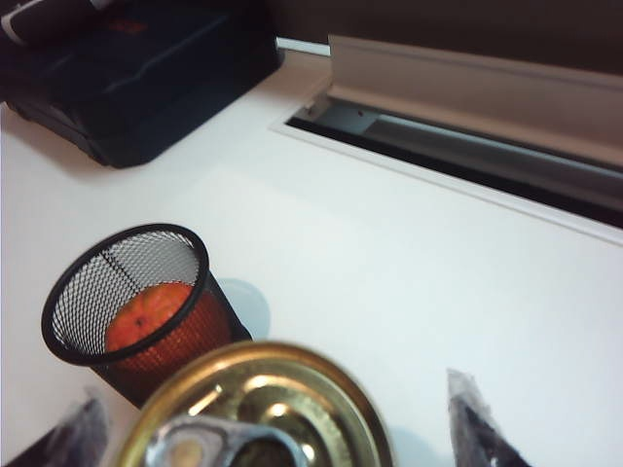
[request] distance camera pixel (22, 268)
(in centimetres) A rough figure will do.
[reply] 42 cm.
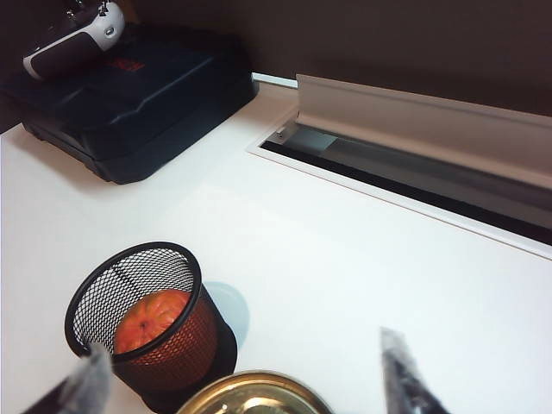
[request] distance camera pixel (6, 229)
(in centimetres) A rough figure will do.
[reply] 52 cm.
